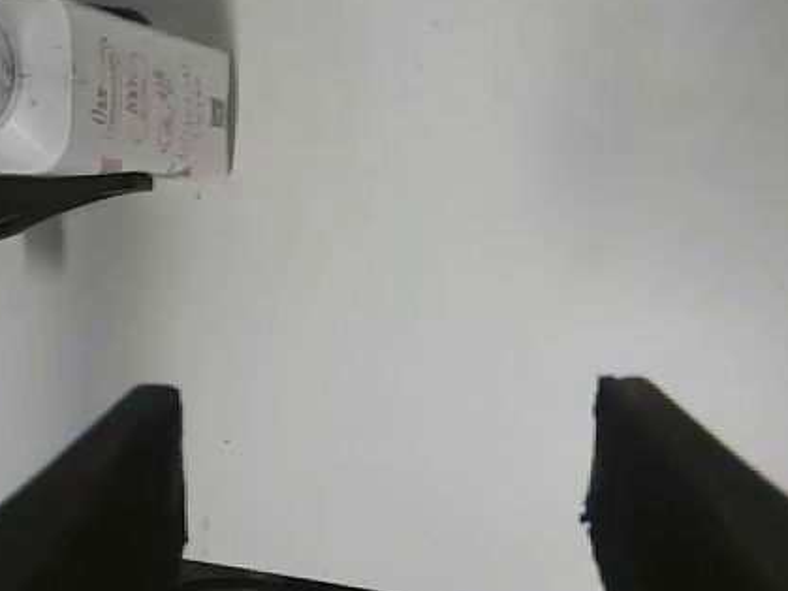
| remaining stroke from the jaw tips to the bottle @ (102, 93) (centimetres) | 19.1 |
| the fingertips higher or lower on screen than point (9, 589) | higher |
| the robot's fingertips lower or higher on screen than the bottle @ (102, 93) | lower |
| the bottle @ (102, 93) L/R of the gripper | left |
